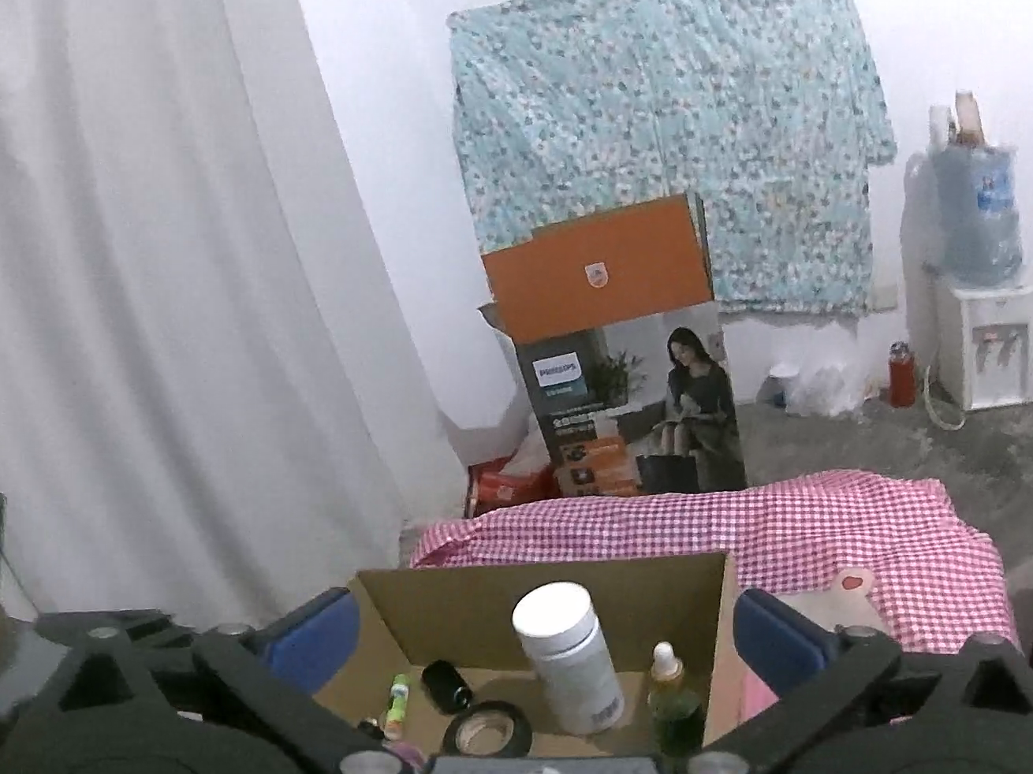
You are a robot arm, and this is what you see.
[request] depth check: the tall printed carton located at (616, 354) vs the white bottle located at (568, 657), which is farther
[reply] The tall printed carton is the more distant one.
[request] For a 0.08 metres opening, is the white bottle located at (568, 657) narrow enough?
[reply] Yep
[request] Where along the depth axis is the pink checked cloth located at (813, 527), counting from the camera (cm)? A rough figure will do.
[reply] Estimated at 51 centimetres.
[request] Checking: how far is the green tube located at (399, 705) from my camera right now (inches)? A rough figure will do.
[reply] I'd estimate 18 inches.
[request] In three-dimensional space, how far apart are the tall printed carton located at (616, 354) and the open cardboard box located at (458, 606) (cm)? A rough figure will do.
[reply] Straight line: 86 centimetres.
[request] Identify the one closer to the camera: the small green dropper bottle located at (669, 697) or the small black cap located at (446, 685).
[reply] That would be the small green dropper bottle.
